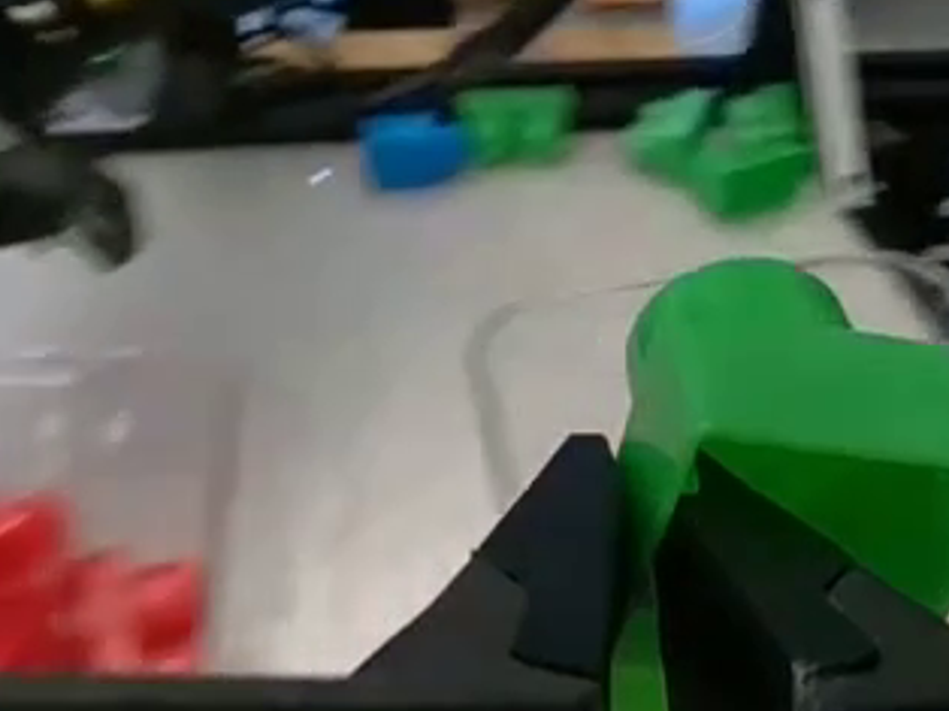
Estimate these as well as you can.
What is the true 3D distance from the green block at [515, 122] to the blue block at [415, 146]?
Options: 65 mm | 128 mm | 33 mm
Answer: 65 mm
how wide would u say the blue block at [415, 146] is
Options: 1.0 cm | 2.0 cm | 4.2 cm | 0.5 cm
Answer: 4.2 cm
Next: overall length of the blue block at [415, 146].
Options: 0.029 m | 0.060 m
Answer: 0.060 m
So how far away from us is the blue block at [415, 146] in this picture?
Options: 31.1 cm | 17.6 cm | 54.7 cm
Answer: 54.7 cm
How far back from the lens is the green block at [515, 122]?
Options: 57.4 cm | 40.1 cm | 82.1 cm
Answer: 57.4 cm
